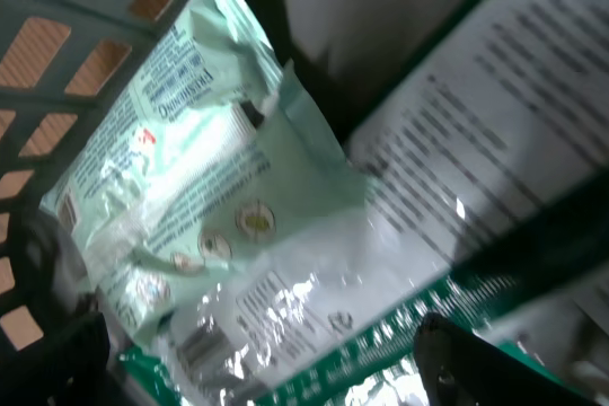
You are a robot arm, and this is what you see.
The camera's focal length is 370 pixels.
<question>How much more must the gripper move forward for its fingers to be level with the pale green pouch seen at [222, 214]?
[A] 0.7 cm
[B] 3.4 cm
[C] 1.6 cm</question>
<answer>B</answer>
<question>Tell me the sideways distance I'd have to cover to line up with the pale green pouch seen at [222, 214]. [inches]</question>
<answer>left by 0.4 in</answer>
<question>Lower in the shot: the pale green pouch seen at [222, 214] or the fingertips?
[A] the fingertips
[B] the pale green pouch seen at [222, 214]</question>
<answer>A</answer>
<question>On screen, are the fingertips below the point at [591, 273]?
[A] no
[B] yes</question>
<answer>B</answer>
